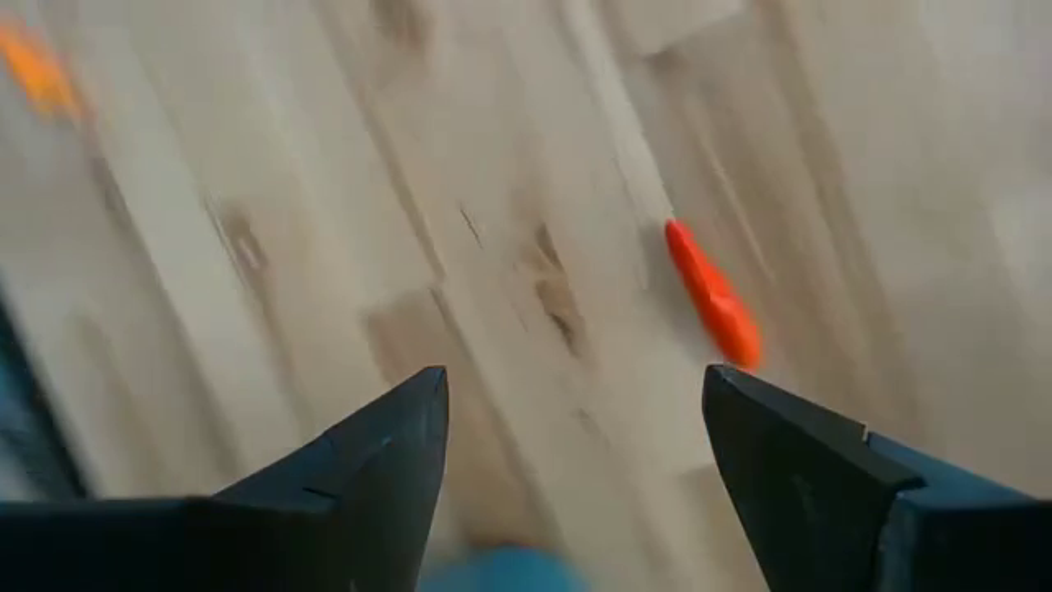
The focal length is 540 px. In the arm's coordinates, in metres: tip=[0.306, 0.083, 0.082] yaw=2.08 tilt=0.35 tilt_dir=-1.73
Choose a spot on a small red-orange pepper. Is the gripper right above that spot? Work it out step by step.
Small red-orange pepper: pixel (712, 295)
Going straight down, the gripper lands at: (633, 314)
Offset right in the picture ≈ 0.027 m
Offset up in the picture ≈ 0.009 m
Picture right, in the arm's axes = (cos(yaw), sin(yaw)) = (cos(2.08), sin(2.08)) = (-0.487, 0.873)
Picture up, in the arm's axes = (-sin(yaw), cos(yaw)) = (-0.873, -0.487)
Move = offset right * picture right + offset up * picture up = 0.027 * (-0.487, 0.873) + 0.009 * (-0.873, -0.487) = (-0.021, 0.019) m
Target = tip + move = (0.306, 0.083) + (-0.021, 0.019) = (0.285, 0.102) m
Length of the move = sqrt((-0.021)^2 + 0.019^2) = 0.028 m
Lined up (within 0.02 m)? 0.028 >= 0.02, so no
